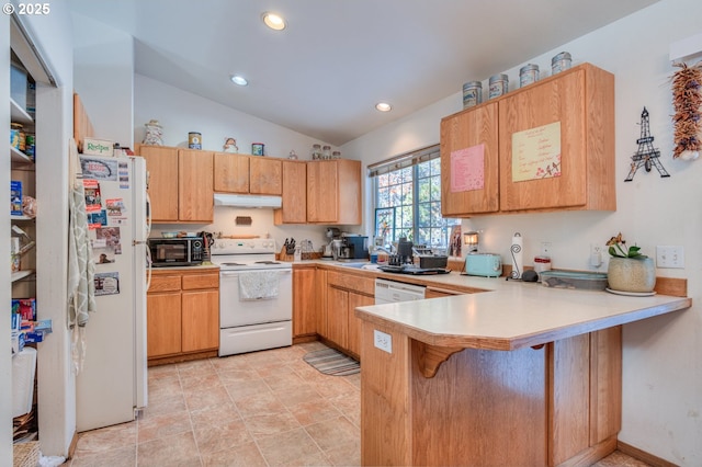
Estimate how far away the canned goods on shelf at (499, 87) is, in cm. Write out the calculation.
Edge pixels: (497, 73), (497, 97)
Physical size ≈ 16.2 cm
Size in pixels = 97 - 73 = 24 px
Focal length ≈ 350 px
Distance from the camera = focal length × physical size / size in pixels = 350 × 16.2 / 24 = 236.2 cm
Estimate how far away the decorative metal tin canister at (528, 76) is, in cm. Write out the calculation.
Edge pixels: (528, 63), (528, 84)
Physical size ≈ 13.7 cm
Size in pixels = 84 - 63 = 21 px
Distance from the camera = focal length × physical size / size in pixels = 350 × 13.7 / 21 = 228.3 cm
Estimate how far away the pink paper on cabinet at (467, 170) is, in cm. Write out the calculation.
Edge pixels: (467, 147), (467, 191)
Physical size ≈ 31.6 cm
Size in pixels = 191 - 147 = 44 px
Distance from the camera = focal length × physical size / size in pixels = 350 × 31.6 / 44 = 251.4 cm
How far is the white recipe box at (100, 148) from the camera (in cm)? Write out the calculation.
Edge pixels: (82, 146), (113, 148)
Physical size ≈ 20.5 cm
Size in pixels = √((113 - 82)² + (148 - 146)²) = 31 px
Distance from the camera = focal length × physical size / size in pixels = 350 × 20.5 / 31 = 231.5 cm
